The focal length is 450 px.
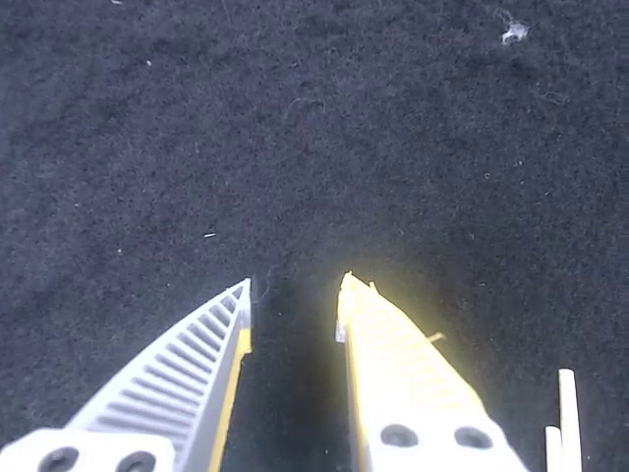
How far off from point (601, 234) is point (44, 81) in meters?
0.189

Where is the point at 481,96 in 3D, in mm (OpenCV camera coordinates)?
(60, -45, 152)

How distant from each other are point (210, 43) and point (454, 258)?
104 mm

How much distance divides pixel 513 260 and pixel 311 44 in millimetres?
99

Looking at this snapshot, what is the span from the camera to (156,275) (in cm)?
13.4

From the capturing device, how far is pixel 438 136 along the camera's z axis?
0.489 feet

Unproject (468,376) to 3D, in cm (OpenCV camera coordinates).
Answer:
(5.6, 4.9, 15.2)

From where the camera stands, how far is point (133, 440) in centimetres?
7.1

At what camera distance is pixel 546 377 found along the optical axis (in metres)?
0.158

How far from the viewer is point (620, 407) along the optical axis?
163 mm

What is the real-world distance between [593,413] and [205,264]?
0.483ft

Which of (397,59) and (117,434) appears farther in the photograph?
(397,59)

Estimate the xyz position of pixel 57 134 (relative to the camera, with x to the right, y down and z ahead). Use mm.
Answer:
(-71, -28, 129)

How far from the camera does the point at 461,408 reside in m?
0.081

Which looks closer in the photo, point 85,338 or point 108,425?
point 108,425

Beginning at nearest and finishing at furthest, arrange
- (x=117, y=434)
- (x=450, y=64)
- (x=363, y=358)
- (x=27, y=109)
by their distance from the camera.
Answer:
(x=117, y=434)
(x=363, y=358)
(x=27, y=109)
(x=450, y=64)

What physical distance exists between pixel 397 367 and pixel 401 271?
58 mm

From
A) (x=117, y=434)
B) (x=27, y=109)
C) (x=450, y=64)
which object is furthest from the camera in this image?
(x=450, y=64)

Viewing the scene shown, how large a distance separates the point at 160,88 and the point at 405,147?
0.258 feet

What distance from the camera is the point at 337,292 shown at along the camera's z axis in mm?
143

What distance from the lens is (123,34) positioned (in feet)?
0.430

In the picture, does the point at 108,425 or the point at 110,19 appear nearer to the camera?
the point at 108,425

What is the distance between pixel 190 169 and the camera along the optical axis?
135 mm
